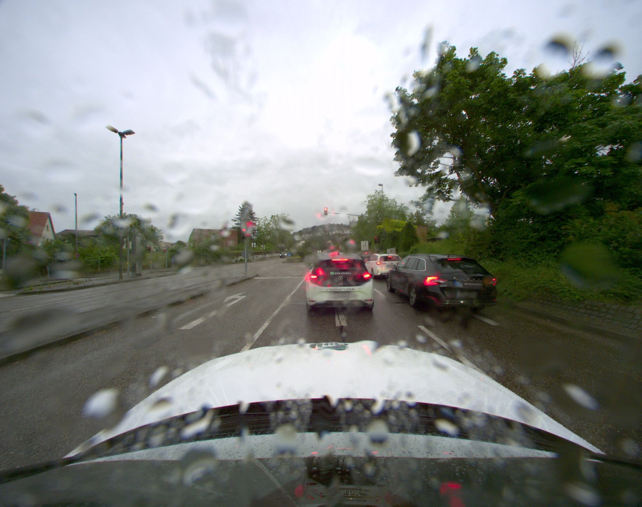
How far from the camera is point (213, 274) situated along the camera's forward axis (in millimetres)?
19181

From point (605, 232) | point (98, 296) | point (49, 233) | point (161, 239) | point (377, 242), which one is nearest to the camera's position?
point (605, 232)

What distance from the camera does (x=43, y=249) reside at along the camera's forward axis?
34.2 metres

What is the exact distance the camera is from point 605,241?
6391 millimetres

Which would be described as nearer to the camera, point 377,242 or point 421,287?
point 421,287

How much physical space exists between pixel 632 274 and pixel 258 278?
14.3 metres

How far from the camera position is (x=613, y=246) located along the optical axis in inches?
247

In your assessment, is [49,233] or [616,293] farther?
[49,233]

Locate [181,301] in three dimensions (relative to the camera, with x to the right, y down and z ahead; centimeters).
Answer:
(-453, 154, 756)

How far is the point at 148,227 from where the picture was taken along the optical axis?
7173 centimetres

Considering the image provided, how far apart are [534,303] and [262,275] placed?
14099 mm

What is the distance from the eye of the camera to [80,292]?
11.1 metres

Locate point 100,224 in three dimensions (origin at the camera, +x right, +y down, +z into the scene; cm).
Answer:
(-5903, -723, 6293)

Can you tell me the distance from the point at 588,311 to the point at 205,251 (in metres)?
45.0

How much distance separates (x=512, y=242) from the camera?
357 inches

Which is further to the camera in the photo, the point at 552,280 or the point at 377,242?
the point at 377,242

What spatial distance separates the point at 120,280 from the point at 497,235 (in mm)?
20934

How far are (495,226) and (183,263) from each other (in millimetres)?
40844

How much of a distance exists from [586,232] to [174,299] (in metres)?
12.3

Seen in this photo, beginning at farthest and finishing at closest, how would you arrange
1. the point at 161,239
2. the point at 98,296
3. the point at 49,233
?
the point at 161,239 → the point at 49,233 → the point at 98,296

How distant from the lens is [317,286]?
586 cm

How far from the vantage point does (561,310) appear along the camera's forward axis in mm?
5732

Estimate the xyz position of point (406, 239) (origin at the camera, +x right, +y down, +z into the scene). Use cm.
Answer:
(865, -132, 2556)
